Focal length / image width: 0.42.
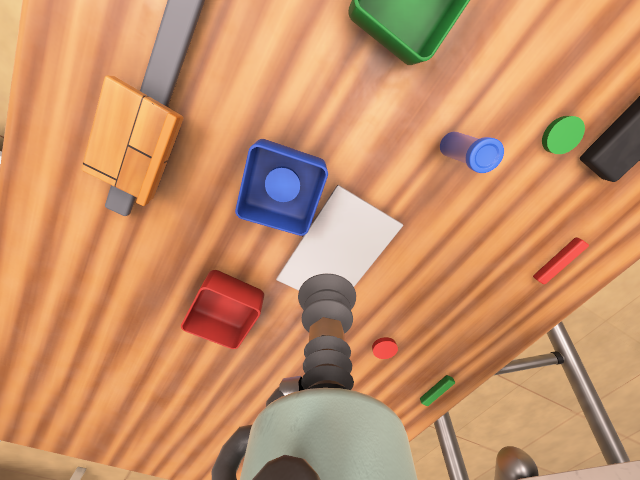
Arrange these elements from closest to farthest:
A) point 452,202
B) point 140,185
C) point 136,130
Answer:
point 136,130 → point 140,185 → point 452,202

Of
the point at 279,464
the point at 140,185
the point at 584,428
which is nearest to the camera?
the point at 279,464

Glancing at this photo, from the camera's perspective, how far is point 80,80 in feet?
1.019

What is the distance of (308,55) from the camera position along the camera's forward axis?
308 mm

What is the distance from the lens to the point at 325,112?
0.334 meters

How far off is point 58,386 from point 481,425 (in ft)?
7.748

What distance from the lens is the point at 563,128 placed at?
1.128 ft

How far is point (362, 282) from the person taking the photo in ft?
1.462

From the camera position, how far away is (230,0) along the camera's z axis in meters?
0.285

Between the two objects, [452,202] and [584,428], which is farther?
[584,428]

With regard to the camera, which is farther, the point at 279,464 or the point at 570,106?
the point at 570,106

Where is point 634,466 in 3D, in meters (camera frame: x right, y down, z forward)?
(0.401, 0.289, 0.364)

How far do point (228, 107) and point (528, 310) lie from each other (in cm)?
55.6

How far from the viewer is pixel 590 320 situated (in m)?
1.550

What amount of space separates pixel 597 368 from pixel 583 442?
2.768 ft

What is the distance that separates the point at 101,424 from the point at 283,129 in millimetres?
689

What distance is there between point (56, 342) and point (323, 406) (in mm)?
622

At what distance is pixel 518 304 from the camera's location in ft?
1.568

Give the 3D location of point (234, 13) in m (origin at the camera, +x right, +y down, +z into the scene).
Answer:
(-0.087, -0.230, 0.290)

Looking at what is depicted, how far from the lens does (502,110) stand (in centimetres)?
34.0

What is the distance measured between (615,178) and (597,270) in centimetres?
16.9

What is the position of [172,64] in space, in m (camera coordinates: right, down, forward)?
(-0.151, -0.179, 0.292)
